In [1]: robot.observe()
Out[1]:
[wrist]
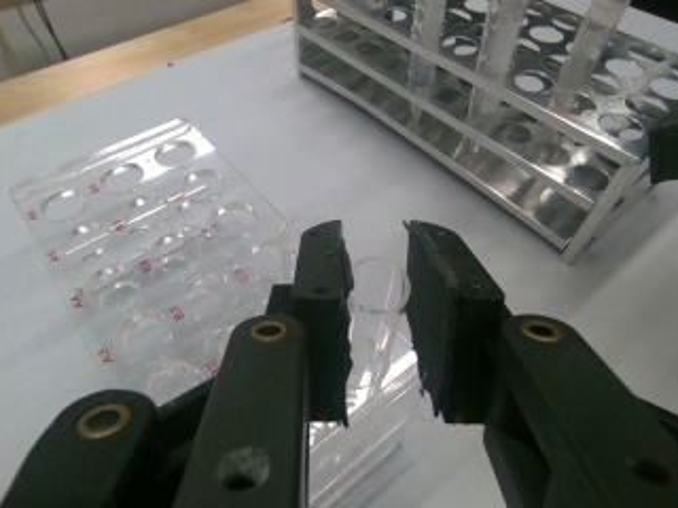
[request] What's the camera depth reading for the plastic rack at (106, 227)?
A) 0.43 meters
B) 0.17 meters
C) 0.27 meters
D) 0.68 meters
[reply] B
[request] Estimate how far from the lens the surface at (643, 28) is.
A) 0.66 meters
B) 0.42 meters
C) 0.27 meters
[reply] B
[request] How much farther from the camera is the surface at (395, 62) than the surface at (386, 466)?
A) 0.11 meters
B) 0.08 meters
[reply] A
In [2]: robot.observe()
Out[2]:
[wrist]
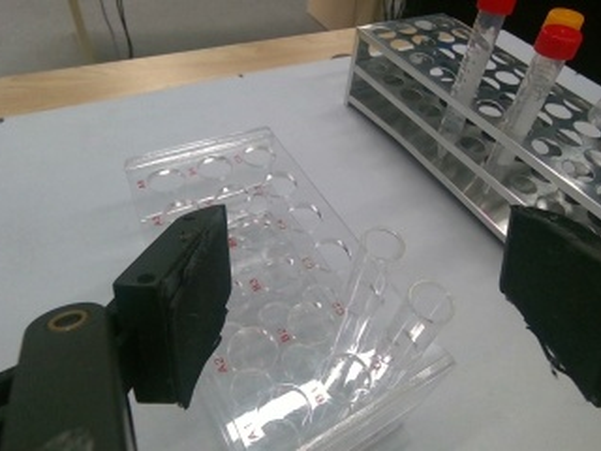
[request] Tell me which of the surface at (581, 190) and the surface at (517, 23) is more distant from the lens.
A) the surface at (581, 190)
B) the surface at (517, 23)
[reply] B
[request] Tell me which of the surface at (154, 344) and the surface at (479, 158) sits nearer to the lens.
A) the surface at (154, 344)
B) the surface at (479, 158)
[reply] A
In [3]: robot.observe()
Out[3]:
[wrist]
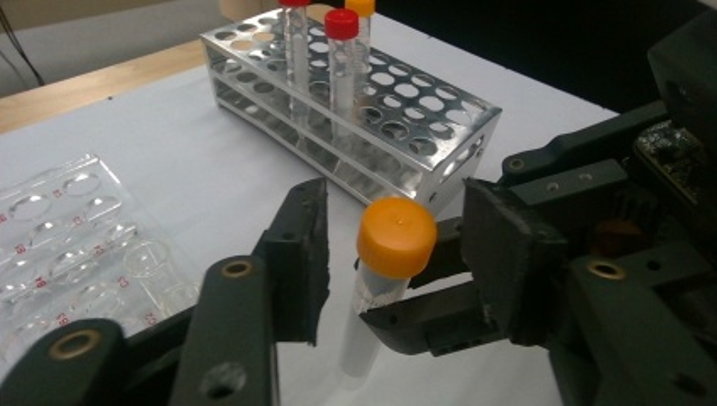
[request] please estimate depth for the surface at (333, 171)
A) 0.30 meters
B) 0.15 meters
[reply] A
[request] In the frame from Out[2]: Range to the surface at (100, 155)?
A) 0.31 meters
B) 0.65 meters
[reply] A
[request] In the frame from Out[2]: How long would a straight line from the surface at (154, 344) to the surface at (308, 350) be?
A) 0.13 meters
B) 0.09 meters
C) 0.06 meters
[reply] B
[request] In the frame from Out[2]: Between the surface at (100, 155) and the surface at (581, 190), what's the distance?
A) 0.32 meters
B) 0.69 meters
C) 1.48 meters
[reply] A
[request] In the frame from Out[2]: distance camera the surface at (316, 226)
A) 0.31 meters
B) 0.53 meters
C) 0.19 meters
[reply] C
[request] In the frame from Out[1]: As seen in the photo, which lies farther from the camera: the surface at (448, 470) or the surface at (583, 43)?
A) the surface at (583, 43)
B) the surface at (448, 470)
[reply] A
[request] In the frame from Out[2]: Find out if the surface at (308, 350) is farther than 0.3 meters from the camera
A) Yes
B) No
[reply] B
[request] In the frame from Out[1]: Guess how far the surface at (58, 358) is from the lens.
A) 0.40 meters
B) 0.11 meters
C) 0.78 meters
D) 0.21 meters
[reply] D
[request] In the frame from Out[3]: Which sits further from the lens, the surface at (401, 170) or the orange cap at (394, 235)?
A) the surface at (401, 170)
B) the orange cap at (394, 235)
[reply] A
